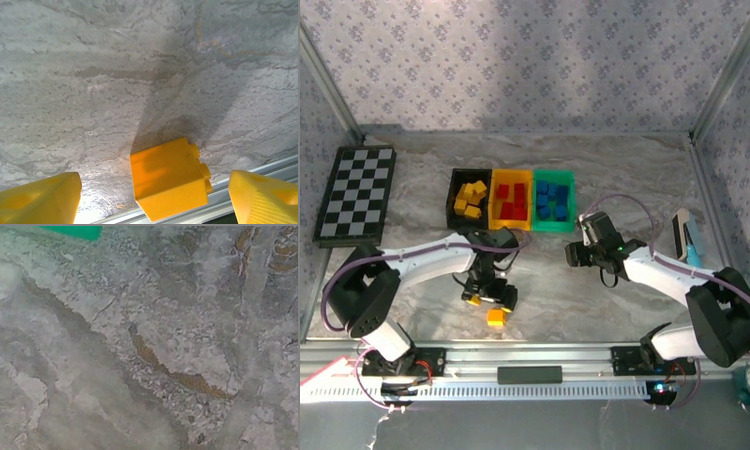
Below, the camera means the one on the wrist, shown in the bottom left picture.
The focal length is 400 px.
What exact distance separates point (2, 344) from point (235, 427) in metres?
0.082

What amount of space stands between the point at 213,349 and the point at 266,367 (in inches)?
0.69

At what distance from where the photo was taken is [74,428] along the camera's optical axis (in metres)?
0.129

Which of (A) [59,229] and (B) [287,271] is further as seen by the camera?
(B) [287,271]

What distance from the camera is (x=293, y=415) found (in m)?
0.131

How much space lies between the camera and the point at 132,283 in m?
0.136

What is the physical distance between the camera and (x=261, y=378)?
5.23 inches

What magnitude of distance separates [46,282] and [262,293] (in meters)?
0.072

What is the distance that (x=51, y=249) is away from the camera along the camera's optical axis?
13.7cm

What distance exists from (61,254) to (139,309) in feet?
0.110

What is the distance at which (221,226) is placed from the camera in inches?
5.50

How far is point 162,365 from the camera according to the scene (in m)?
0.133

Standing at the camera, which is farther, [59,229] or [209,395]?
[209,395]

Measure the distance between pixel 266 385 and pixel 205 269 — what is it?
0.042 meters

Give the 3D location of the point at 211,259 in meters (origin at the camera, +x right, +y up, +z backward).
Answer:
(0.020, 0.026, -0.138)

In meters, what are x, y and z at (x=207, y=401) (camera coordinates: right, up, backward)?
(0.018, -0.020, -0.131)

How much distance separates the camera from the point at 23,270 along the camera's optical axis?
0.136 m

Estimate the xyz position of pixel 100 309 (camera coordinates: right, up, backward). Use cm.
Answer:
(-1.6, 1.0, -13.5)

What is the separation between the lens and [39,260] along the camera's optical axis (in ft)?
0.448

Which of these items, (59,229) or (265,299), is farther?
(265,299)
